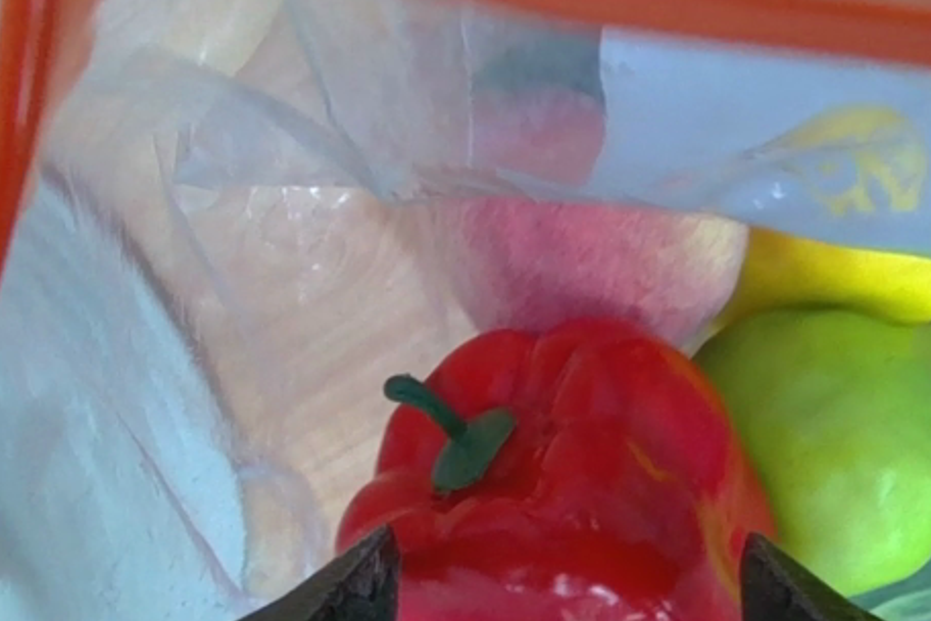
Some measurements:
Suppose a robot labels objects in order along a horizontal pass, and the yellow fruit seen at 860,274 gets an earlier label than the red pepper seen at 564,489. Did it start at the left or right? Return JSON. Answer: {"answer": "right"}
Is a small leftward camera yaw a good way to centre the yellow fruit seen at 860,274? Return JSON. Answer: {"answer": "no"}
